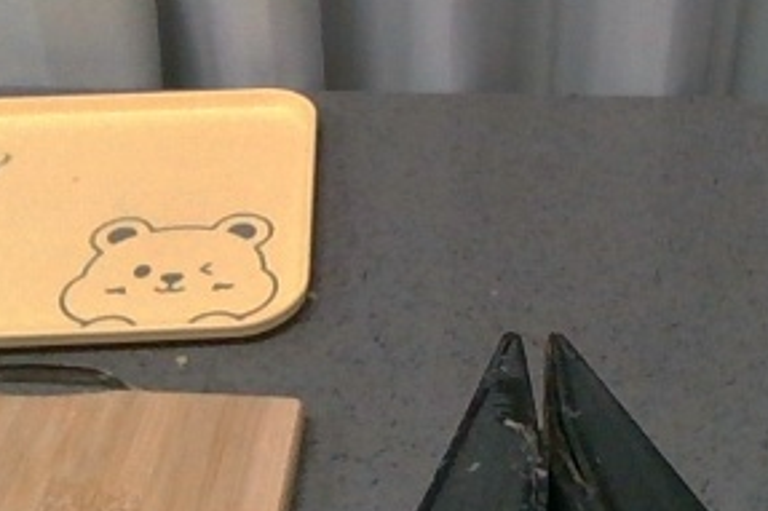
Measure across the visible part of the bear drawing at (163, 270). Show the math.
Real size ≈ 9.7 cm
Opposite edges: (80, 273), (268, 268)
Size in pixels = √((268 - 80)² + (273 - 268)²) = 188 px
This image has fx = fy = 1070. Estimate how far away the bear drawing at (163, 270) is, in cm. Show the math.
Distance from the camera = focal length × real size / size in pixels = 1070 × 9.7 / 188 = 55.2 cm
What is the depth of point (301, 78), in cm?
72.0
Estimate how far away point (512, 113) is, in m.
0.695
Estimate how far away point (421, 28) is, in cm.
70.4
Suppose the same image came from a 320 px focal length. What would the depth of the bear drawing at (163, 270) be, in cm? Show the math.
Distance from the camera = focal length × real size / size in pixels = 320 × 9.7 / 188 = 16.5 cm
